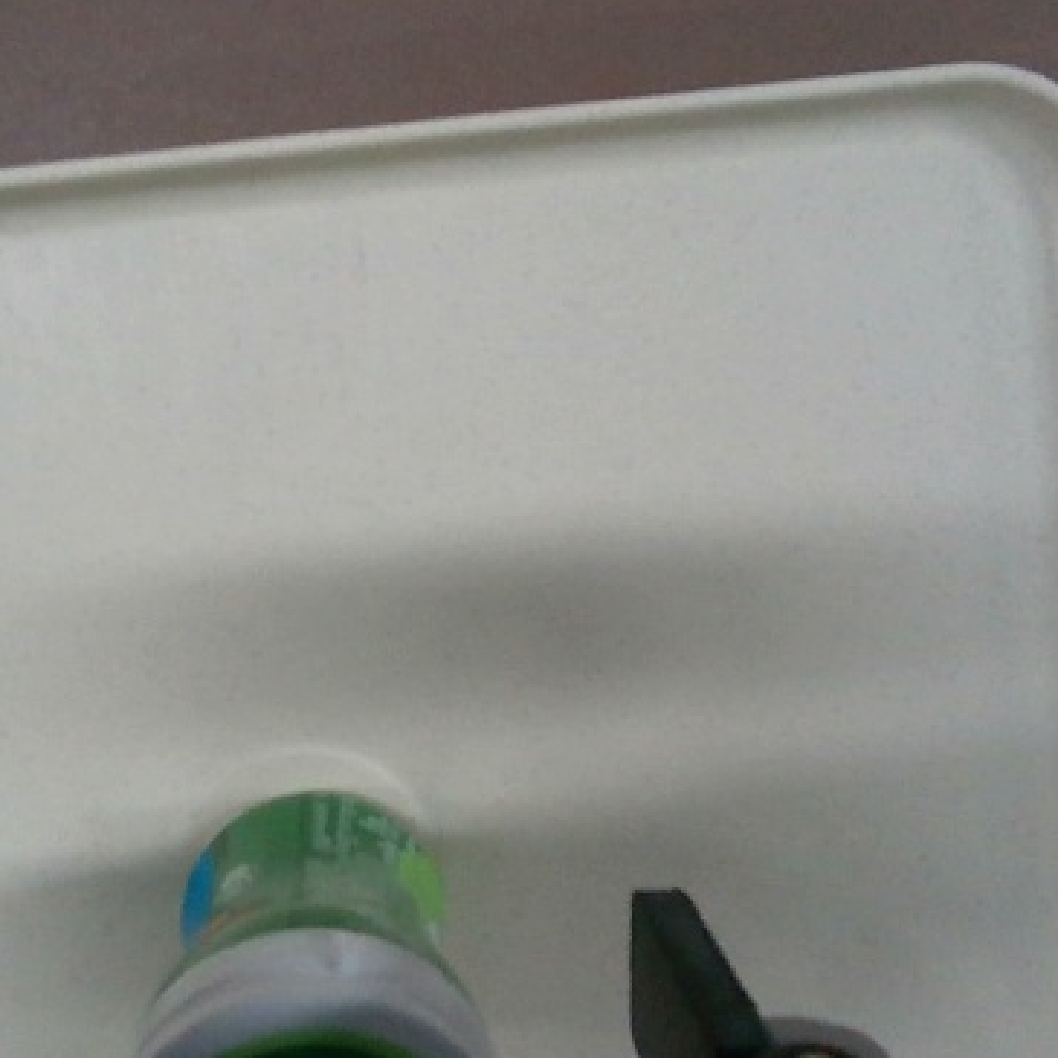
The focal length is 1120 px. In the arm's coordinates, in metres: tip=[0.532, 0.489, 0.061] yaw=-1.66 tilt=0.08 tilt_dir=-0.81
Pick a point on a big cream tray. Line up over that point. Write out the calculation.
Big cream tray: pixel (830, 401)
Where the gripper would land: (309, 901)
Offset right in the picture ≈ 0.104 m
Offset up in the picture ≈ 0.070 m
Picture right, in the arm's axes = (cos(yaw), sin(yaw)) = (cos(-1.66), sin(-1.66)) = (-0.089, -0.996)
Picture up, in the arm's axes = (-sin(yaw), cos(yaw)) = (0.996, -0.089)
Move = offset right · picture right + offset up · picture up = 0.104 · (-0.089, -0.996) + 0.070 · (0.996, -0.089) = (0.060, -0.110) m
Target = tip + move = (0.532, 0.489) + (0.060, -0.110) = (0.592, 0.379) m
Distance to move = √(0.060² + (-0.110)²) = 0.125 m
Lined up before moving (within 0.02 m)? 0.125 ≥ 0.02, so no
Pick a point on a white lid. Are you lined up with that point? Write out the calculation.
White lid: pixel (311, 1042)
Where the gripper would land: (309, 901)
Offset right in the picture ≈ 0.000 m
Offset up in the picture ≈ -0.011 m
Picture right, in the arm's axes = (cos(yaw), sin(yaw)) = (cos(-1.66), sin(-1.66)) = (-0.089, -0.996)
Picture up, in the arm's axes = (-sin(yaw), cos(yaw)) = (0.996, -0.089)
Move = offset right · picture right + offset up · picture up = 0.000 · (-0.089, -0.996) + (-0.011) · (0.996, -0.089) = (-0.011, 0.001) m
Target = tip + move = (0.532, 0.489) + (-0.011, 0.001) = (0.521, 0.490) m
Distance to move = √((-0.011)² + 0.001²) = 0.011 m
Lined up (within 0.02 m)? 0.011 < 0.02, so yes
